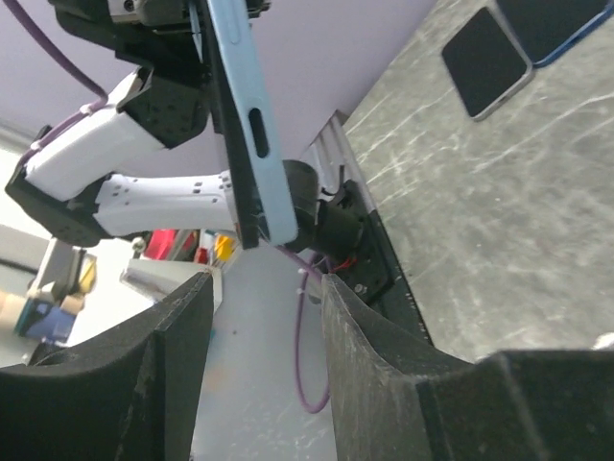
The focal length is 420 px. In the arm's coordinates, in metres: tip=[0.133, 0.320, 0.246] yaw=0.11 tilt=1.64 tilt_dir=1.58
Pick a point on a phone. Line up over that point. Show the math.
Phone: pixel (490, 67)
Going straight down, the gripper lands at: (613, 427)
Error right in the picture: about 0.077 m, ignoring height (the point only appears left of the landing spot because of the viewpoint)
Error up in the picture: about 0.333 m
Picture right, in the arm's axes = (cos(yaw), sin(yaw)) = (cos(0.11), sin(0.11)) = (0.994, 0.110)
Picture up, in the arm's axes = (-sin(yaw), cos(yaw)) = (-0.110, 0.994)
Move = error right * picture right + error up * picture up = 0.077 * (0.994, 0.110) + 0.333 * (-0.110, 0.994) = (0.040, 0.339) m
Target = tip + move = (0.133, 0.320) + (0.040, 0.339) = (0.173, 0.659) m
Length of the move = sqrt(0.040^2 + 0.339^2) = 0.341 m
Lined up already (within 0.02 m)? 0.341 >= 0.02, so no
